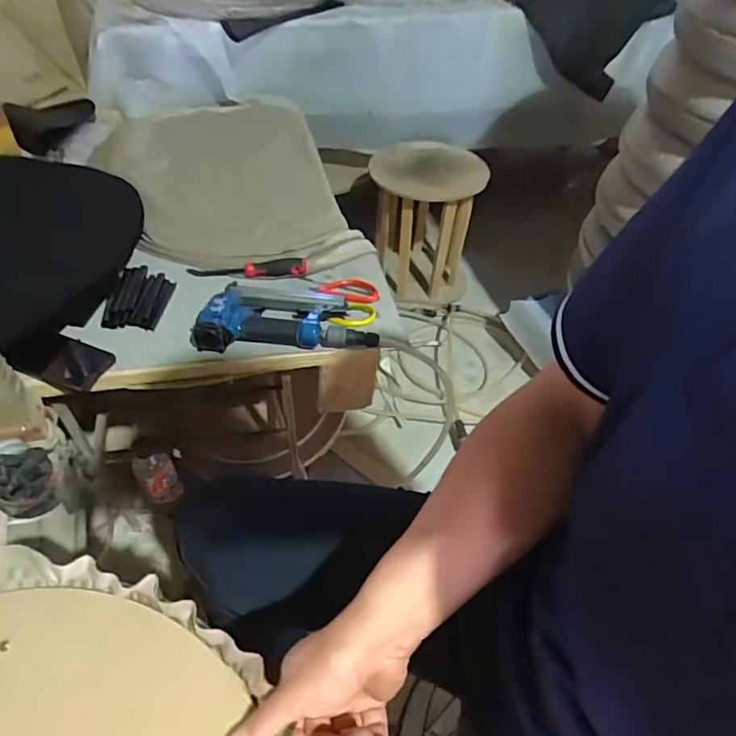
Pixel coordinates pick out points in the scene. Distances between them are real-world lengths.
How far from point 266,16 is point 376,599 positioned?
128.3 centimetres

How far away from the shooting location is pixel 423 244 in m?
1.686

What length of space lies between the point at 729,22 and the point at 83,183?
1.112 m

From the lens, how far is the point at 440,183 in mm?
1327

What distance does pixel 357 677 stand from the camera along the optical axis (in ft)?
1.253

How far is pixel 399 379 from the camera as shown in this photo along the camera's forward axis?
1.331 metres

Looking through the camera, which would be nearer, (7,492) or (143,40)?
(7,492)

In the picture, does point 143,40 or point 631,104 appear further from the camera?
point 631,104

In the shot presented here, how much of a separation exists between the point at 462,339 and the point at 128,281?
0.901 meters

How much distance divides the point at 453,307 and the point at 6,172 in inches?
44.16

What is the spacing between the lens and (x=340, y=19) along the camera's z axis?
1.275 meters

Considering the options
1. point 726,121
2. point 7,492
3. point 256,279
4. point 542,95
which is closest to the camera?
point 726,121

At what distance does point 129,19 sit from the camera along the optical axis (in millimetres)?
1303

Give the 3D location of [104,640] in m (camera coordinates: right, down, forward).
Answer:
(-0.239, 0.247, 0.471)

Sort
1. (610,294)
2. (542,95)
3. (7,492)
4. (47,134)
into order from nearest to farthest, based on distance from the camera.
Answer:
(610,294) < (7,492) < (47,134) < (542,95)

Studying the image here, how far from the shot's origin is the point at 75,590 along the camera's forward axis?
0.470m

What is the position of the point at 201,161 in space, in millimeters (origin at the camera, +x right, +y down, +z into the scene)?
(-407, -503, 1297)

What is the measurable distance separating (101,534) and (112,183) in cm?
70.6

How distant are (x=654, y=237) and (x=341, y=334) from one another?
0.481 meters

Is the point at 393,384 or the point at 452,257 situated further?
the point at 452,257

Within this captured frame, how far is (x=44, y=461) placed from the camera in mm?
665

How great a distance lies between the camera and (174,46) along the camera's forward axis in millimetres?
1284

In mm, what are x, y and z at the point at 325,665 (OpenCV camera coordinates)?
(-30, 210, 371)
